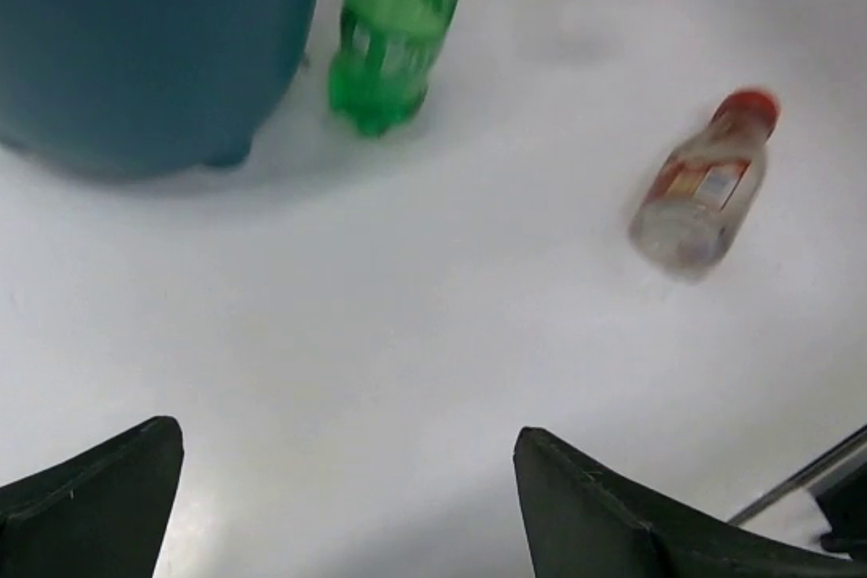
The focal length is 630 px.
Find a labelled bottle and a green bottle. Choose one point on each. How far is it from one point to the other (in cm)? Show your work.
Labelled bottle: at (685, 226), depth ≈ 38.0 cm
Green bottle: at (396, 21), depth ≈ 31.0 cm
Offset in the image plane ≈ 20.0 cm
Depth offset = 38.0 - 31.0 = 7.0 cm
Distance = √(offset in the image plane² + depth offset²) = √(20.0² + 7.0²) = 21.2 cm
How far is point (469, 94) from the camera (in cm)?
42.6
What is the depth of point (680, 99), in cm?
46.6
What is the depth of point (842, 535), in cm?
36.8
